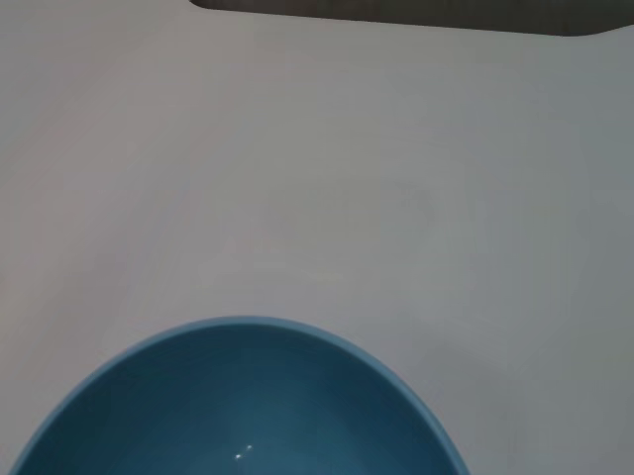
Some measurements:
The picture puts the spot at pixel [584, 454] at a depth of 259 mm.
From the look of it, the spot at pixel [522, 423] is 271 mm from the camera.
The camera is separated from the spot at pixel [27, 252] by 394 mm.
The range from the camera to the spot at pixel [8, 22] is 593 mm.
